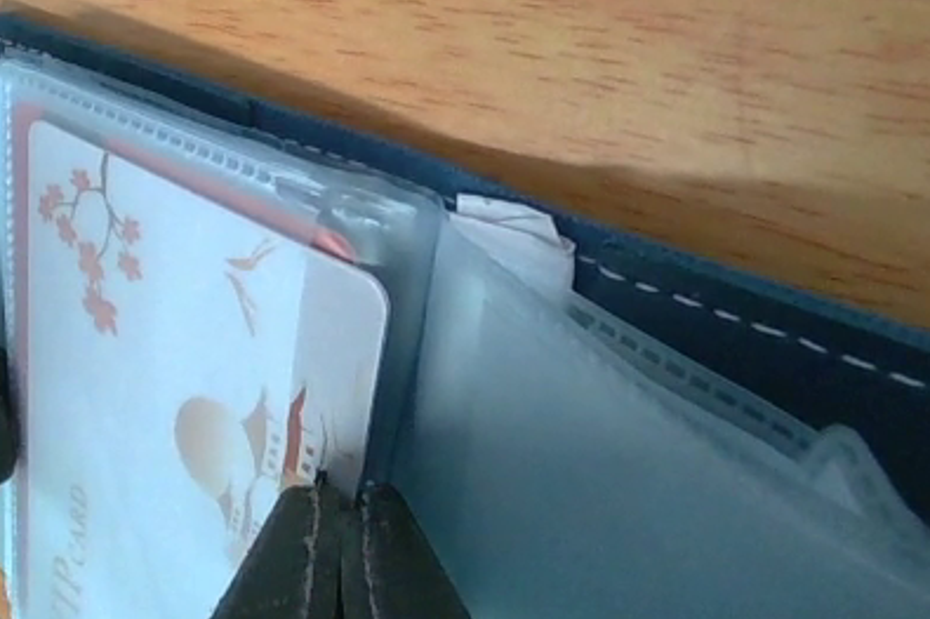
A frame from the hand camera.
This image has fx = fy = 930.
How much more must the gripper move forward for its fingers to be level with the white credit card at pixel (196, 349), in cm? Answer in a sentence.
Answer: The forward offset of the white credit card at pixel (196, 349) from the gripper's fingertips along the approach axis is 1.3cm.
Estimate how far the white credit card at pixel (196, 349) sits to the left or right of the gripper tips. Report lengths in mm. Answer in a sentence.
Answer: The left-right offset of the white credit card at pixel (196, 349) with respect to the end effector is 16mm left.
